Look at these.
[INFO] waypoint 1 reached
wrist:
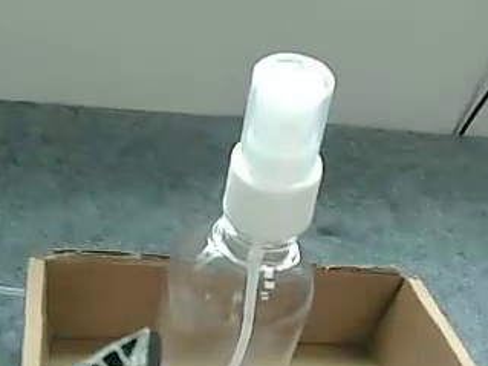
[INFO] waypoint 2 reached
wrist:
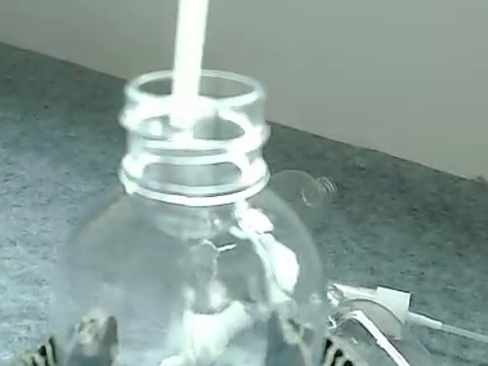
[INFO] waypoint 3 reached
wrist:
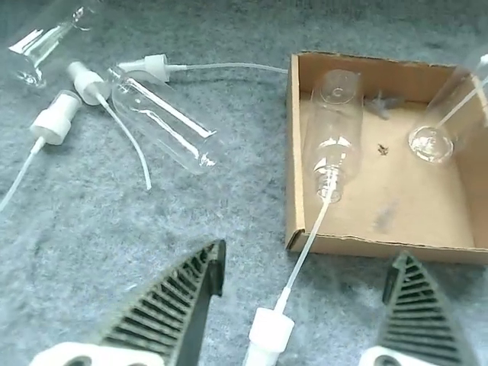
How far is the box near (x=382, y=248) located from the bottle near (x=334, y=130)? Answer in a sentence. Going straight from the box near (x=382, y=248) to the bottle near (x=334, y=130) covers 10.7cm.
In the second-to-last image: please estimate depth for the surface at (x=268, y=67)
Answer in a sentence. The distance between the lens and the surface at (x=268, y=67) is 48.7cm.
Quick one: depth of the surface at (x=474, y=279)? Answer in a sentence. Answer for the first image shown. Relative to the camera, the surface at (x=474, y=279) sits at a depth of 37.5cm.
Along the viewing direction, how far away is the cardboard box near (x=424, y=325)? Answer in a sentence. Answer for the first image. The distance from the camera to the cardboard box near (x=424, y=325) comes out to 27.0cm.
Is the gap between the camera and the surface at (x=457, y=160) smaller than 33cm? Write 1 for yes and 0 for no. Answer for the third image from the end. 0
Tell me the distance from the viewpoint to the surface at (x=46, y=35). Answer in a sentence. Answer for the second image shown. The distance from the camera to the surface at (x=46, y=35) comes out to 55.8cm.
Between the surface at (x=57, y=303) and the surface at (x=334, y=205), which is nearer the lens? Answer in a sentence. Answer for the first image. Of the surface at (x=334, y=205) and the surface at (x=57, y=303), the camera is closer to the surface at (x=57, y=303).
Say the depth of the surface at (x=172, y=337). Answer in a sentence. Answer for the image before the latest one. The range from the camera to the surface at (x=172, y=337) is 9.2cm.
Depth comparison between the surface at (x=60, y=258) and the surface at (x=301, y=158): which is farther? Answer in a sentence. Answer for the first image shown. Of the surface at (x=60, y=258) and the surface at (x=301, y=158), the one farther from the camera is the surface at (x=60, y=258).
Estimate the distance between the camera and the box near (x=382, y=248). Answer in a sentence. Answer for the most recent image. Along the camera's viewing axis, the box near (x=382, y=248) is 23.1cm out.
